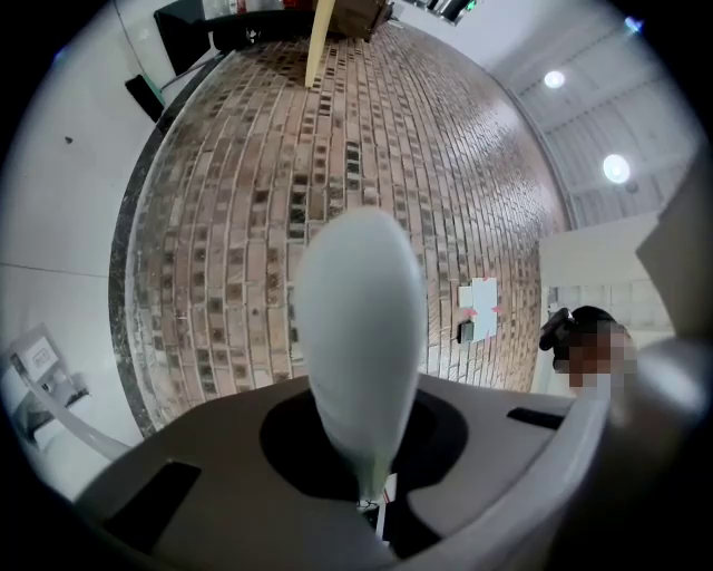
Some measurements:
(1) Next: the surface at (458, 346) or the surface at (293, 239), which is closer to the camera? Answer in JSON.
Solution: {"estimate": "surface at (293, 239)"}
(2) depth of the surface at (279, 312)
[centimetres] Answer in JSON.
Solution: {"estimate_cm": 44.3}
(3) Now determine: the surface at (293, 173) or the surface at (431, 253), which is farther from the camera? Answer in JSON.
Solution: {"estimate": "surface at (431, 253)"}
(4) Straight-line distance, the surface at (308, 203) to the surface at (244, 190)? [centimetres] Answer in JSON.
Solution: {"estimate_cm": 20.9}
